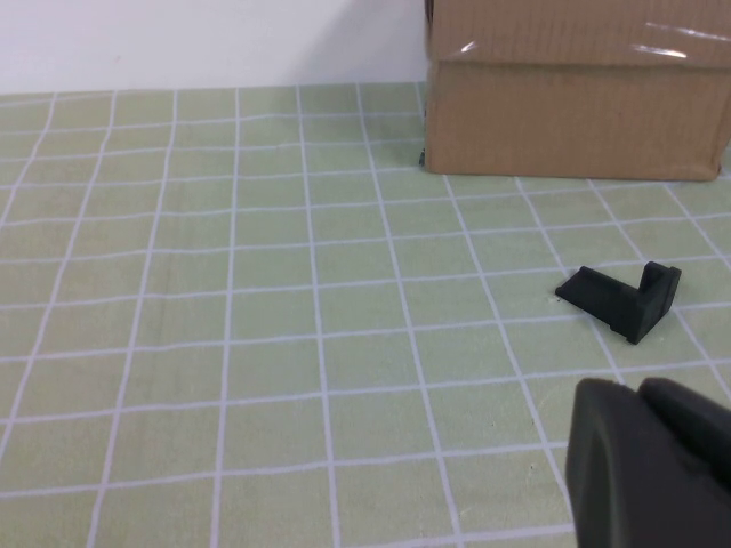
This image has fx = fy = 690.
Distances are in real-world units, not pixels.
Input: Measure the straight-line distance from the spot at x=422, y=154 to the spot at x=103, y=314. Tell me briefly.
Output: That's roughly 24.8 centimeters.
Input: Depth estimate for the spot at x=250, y=226, please. Tell me briefly.
Output: 44.3 centimeters or so.
Input: What's the depth of the spot at x=422, y=154 in this frame? Tell me briefly.
Output: Maybe 50.3 centimeters.
Input: Work out how far the spot at x=219, y=410 is from the spot at x=155, y=88. Tell me briefly.
Output: roughly 34.9 centimeters
